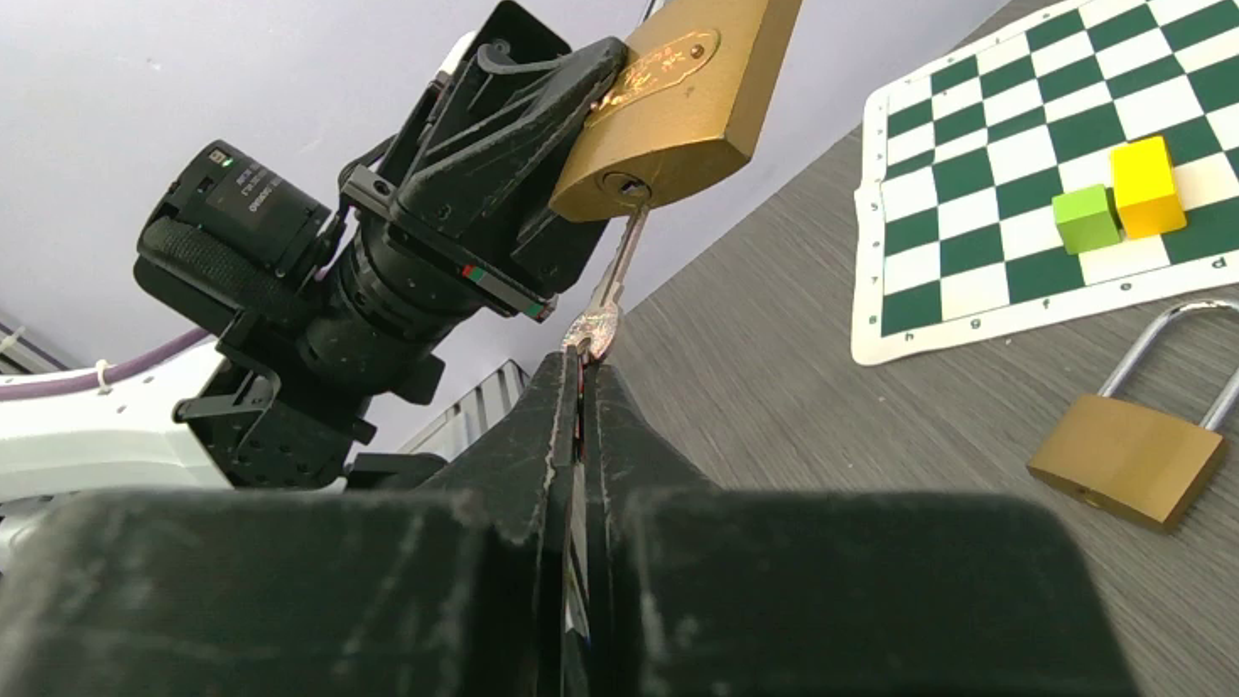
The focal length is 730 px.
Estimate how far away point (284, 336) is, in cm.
30.8
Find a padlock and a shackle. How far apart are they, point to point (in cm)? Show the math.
Padlock: pixel (1125, 456), depth ≈ 30.0 cm
Shackle: pixel (1224, 304), depth ≈ 32.4 cm
Difference across the image ≈ 8.9 cm
Depth difference = 32.4 - 30.0 = 2.4 cm
Total distance = √(difference across the image² + depth difference²) = √(8.9² + 2.4²) = 9.2 cm
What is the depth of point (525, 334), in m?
0.744
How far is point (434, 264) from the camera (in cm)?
23.6
